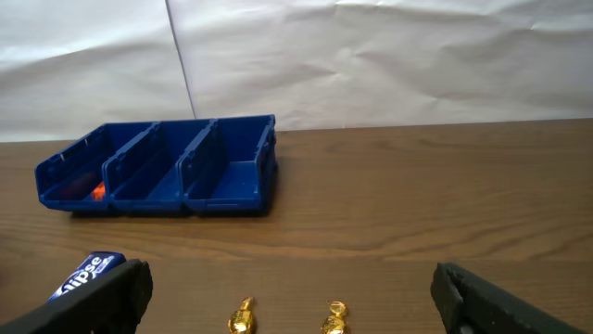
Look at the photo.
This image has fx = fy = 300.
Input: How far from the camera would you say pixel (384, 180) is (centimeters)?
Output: 43.9 centimeters
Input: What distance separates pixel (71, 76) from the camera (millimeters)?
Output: 604 millimeters
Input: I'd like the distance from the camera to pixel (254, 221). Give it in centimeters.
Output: 38.5 centimeters
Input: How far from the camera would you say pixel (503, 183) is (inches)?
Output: 16.0 inches
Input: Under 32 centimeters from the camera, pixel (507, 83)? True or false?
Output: false
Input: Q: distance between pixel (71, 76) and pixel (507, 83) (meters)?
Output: 0.826 meters
